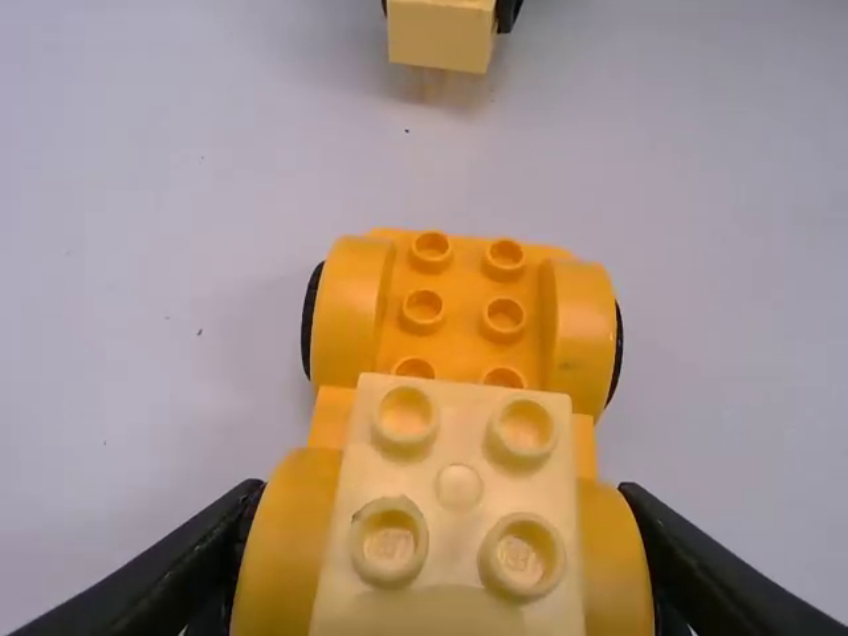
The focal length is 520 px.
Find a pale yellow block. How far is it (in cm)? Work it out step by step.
Location: (455, 539)
Edges: (334, 504), (577, 504)
Size in the image = 577 - 334 = 243 px
True size ~ 3.2 cm
Distance from the camera = focal length * true size / size in the image = 520 * 3.2 / 243 = 6.8 cm
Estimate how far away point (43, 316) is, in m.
0.124
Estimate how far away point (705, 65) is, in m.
0.212
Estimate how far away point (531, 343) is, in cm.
10.1
